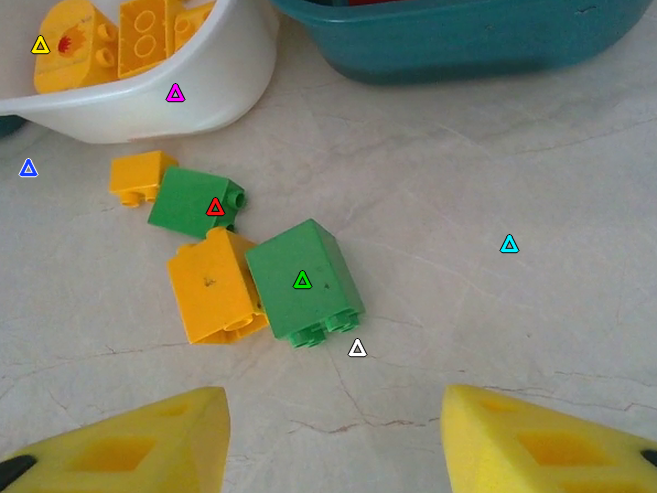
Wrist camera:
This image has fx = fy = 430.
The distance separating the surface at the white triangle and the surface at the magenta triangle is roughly 131 mm.
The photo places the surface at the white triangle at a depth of 186 mm.
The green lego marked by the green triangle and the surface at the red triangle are 66 mm apart.
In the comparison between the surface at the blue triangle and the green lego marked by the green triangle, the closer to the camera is the green lego marked by the green triangle.
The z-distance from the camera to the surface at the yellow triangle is 238 mm.
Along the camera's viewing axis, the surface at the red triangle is 204 mm out.
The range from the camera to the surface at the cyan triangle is 177 mm.
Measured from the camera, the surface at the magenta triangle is 178 mm away.
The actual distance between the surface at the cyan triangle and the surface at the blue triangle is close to 284 mm.
